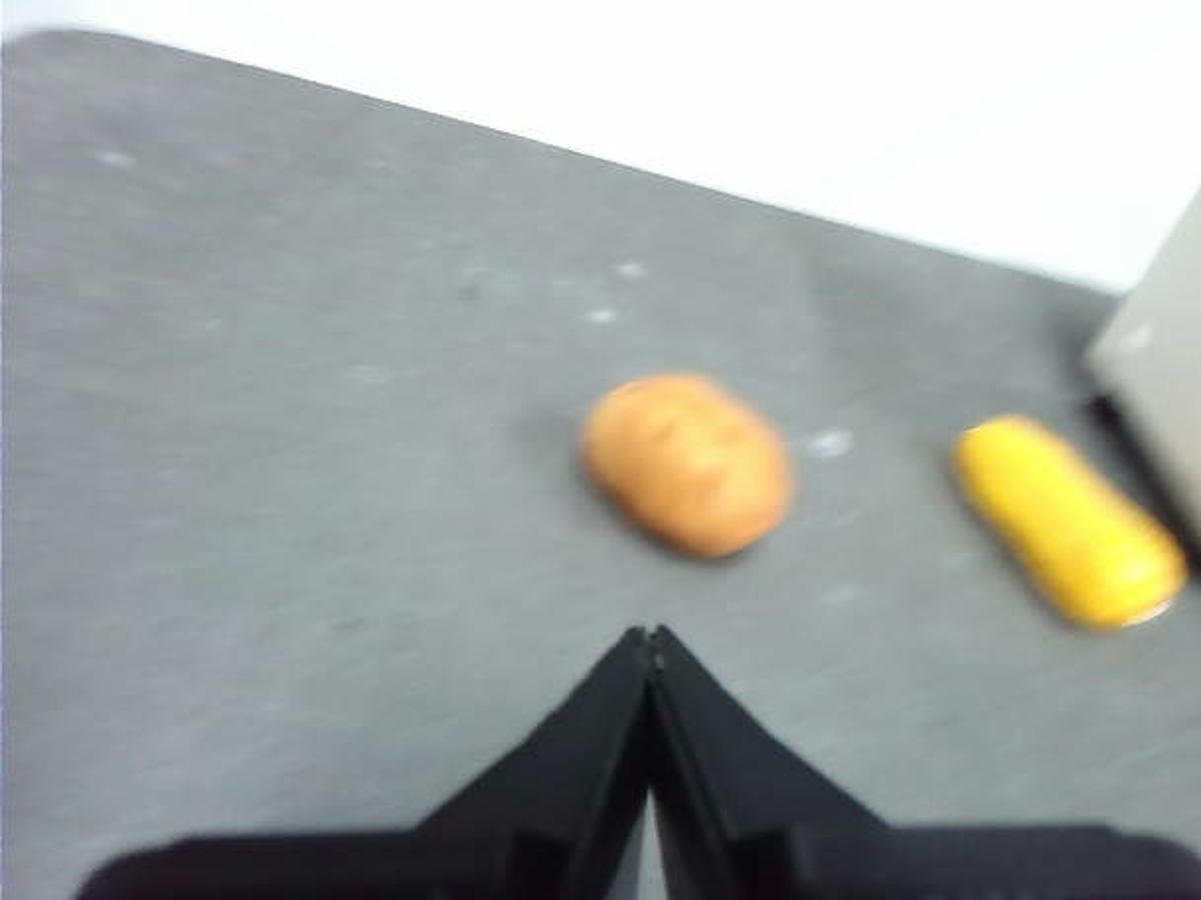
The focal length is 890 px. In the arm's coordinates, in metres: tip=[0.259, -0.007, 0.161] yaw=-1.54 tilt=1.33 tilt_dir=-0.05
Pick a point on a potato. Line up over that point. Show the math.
Potato: pixel (690, 464)
Going straight down, the gripper lands: below the picture
Error right in the picture ≈ 0.043 m
Error up in the picture ≈ 0.196 m
Picture right, in the arm's axes = (cos(yaw), sin(yaw)) = (cos(-1.54), sin(-1.54)) = (0.031, -1.000)
Picture up, in the arm's axes = (-sin(yaw), cos(yaw)) = (1.000, 0.031)
Move = error right × picture right + error up × picture up = 0.043 × (0.031, -1.000) + 0.196 × (1.000, 0.031) = (0.197, -0.037) m
Target = tip + move = (0.259, -0.007) + (0.197, -0.037) = (0.456, -0.044) m
Distance to move = √(0.197² + (-0.037)²) = 0.200 m
Lined up before moving (within 0.02 m)? 0.200 ≥ 0.02, so no
